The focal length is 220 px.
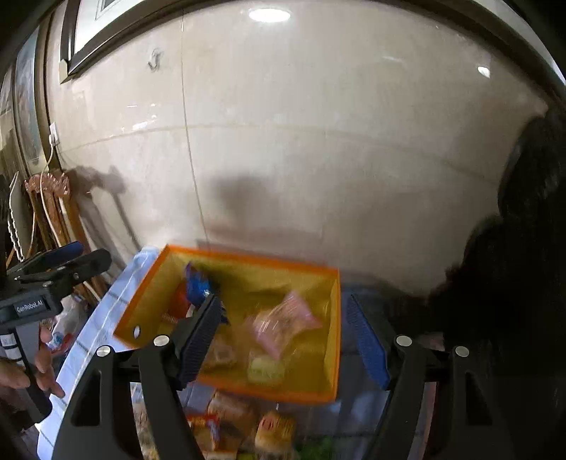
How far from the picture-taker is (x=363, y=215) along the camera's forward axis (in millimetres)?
328

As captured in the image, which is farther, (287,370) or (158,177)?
(158,177)

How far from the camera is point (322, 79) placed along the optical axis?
0.690 ft

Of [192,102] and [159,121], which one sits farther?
[159,121]

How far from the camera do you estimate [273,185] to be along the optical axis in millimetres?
333

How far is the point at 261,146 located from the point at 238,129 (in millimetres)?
43

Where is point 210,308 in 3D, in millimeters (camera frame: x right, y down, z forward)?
(-35, 32, 96)

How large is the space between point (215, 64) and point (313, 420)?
556 mm

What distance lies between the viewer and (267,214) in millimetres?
372

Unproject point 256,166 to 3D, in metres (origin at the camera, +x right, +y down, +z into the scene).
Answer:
(-0.042, -0.112, 0.316)

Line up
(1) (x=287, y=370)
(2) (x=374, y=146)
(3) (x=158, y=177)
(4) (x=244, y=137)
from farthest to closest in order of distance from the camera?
(3) (x=158, y=177) > (1) (x=287, y=370) > (4) (x=244, y=137) > (2) (x=374, y=146)

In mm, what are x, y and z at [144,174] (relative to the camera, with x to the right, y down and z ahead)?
(-291, -137, 373)

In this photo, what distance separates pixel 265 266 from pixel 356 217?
0.18 meters

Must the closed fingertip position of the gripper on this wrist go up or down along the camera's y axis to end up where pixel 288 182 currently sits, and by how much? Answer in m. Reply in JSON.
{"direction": "up", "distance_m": 0.124}

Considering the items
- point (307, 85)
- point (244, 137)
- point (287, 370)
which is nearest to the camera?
point (307, 85)

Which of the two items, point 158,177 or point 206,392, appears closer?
point 206,392

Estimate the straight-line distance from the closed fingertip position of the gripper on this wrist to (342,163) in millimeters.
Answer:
225

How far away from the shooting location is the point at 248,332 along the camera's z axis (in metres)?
0.38

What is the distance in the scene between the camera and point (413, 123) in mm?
215

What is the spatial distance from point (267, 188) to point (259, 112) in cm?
12.1

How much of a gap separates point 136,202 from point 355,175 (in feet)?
1.58

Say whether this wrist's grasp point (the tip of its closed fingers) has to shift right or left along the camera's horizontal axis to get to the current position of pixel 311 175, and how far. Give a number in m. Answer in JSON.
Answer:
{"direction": "right", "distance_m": 0.039}

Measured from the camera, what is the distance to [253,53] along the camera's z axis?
200 millimetres

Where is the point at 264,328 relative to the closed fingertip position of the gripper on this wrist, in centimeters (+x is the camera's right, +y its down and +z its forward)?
(-3.2, 10.6, 20.3)

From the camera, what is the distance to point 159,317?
36.3 centimetres

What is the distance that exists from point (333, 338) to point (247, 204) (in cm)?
25.6

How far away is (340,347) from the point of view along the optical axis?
361 millimetres
